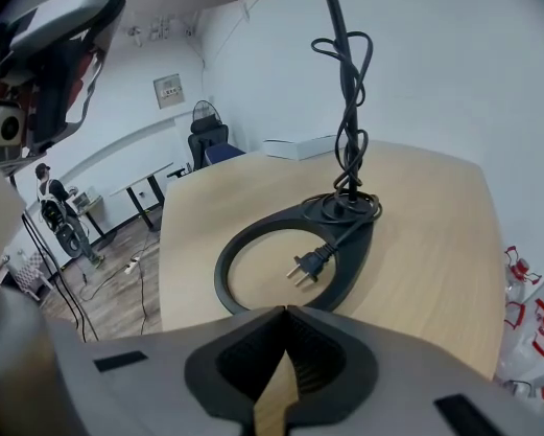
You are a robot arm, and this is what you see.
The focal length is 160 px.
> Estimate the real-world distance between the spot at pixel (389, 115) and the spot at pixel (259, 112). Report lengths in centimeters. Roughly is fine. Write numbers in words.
One hundred thirty-three centimetres
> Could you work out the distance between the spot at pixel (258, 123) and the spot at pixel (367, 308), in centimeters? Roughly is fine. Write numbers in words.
One hundred ninety-three centimetres
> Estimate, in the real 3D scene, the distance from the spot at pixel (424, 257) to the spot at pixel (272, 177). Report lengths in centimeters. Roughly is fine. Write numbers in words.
Thirty-seven centimetres
